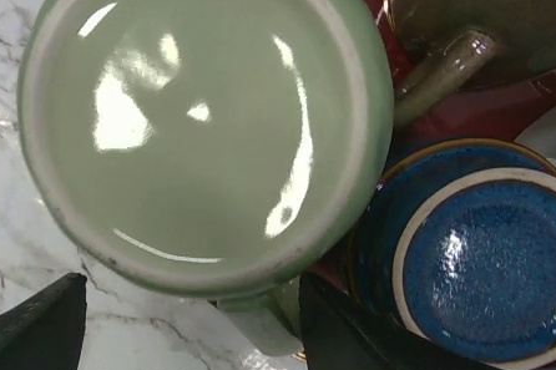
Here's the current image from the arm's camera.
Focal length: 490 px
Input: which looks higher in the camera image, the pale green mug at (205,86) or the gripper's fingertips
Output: The pale green mug at (205,86).
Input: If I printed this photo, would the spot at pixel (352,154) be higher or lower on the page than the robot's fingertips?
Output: Higher.
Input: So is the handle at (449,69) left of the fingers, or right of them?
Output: Right.
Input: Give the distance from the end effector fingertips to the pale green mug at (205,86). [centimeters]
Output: ~7.0 cm.
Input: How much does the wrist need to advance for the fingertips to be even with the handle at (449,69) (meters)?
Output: ~0.043 m.
